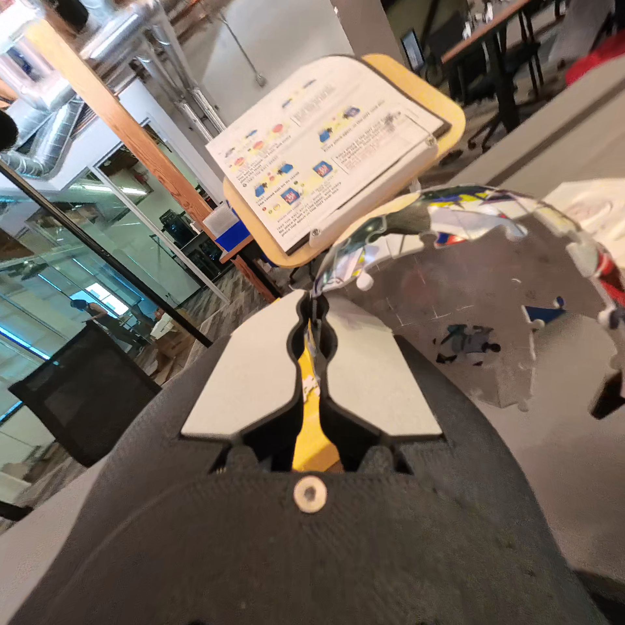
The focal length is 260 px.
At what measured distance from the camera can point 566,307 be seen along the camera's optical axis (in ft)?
0.299

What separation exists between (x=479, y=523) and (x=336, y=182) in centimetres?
41.4

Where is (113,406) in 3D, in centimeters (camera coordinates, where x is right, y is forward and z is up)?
(-76.6, 101.0, -36.2)

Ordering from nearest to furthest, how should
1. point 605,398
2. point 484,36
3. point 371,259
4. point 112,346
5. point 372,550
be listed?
1. point 372,550
2. point 371,259
3. point 605,398
4. point 112,346
5. point 484,36

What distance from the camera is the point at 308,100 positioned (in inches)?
17.30

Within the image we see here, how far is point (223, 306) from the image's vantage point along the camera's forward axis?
14.522 feet

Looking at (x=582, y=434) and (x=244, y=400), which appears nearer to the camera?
(x=244, y=400)

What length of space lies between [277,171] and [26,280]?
6.512 metres

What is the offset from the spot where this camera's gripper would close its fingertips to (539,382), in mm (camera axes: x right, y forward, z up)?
(201, 90, -72)

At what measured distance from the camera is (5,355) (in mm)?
4420

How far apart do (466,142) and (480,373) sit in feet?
12.566

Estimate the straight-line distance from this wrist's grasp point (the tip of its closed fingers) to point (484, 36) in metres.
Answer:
2.745

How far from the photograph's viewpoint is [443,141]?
1.191 ft

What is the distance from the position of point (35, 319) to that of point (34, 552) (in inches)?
245.06

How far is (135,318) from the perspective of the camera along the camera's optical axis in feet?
15.629

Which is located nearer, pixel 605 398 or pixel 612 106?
pixel 605 398

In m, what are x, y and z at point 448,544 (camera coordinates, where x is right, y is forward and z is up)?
(0.022, 0.043, -0.038)

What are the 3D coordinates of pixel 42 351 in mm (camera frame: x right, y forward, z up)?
(-4988, 4838, -718)

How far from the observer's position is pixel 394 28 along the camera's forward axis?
15.744 feet

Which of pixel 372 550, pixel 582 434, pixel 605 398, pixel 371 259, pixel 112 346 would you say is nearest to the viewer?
pixel 372 550

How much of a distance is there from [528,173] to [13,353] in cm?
693.0

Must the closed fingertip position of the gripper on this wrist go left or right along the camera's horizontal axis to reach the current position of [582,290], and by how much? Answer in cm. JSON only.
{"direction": "right", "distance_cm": 8.6}

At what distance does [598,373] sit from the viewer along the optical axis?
21.2 centimetres

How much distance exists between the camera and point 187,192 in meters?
2.454

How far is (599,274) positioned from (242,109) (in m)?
4.972

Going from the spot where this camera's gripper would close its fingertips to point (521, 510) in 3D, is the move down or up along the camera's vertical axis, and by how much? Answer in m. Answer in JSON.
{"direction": "down", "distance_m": 0.048}

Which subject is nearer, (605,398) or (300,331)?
(300,331)
